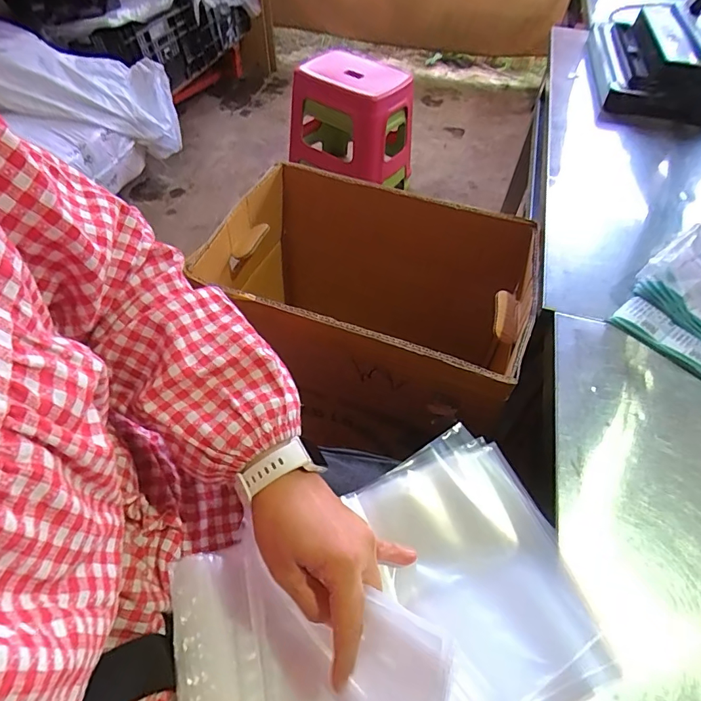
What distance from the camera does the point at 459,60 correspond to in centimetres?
212.5

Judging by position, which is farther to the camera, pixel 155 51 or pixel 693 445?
pixel 155 51

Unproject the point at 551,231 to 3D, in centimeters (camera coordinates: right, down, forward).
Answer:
(49.7, -29.5, 112.0)

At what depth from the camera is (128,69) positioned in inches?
48.51

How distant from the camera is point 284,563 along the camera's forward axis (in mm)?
273

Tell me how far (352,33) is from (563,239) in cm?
177.2

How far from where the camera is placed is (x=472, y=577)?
0.333 m

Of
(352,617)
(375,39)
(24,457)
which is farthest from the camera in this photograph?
(375,39)

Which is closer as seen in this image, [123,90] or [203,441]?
[203,441]

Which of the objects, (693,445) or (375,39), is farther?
(375,39)

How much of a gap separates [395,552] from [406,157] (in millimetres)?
1386

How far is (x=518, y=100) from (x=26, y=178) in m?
2.104

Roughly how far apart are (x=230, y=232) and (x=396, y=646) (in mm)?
546

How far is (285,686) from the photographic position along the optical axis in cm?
29.9

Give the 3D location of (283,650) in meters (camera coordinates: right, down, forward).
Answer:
(-0.047, 0.207, 0.313)

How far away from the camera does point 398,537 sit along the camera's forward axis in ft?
1.155

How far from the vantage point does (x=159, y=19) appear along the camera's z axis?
4.651 ft

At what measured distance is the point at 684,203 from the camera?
2.991ft

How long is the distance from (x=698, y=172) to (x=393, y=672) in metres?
1.012

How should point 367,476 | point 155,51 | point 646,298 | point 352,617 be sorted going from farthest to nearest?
point 155,51
point 646,298
point 367,476
point 352,617

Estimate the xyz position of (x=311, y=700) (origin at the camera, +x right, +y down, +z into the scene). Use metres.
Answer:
(-0.025, 0.227, 0.293)

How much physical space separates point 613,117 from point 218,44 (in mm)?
1481

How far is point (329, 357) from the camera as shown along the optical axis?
557 mm
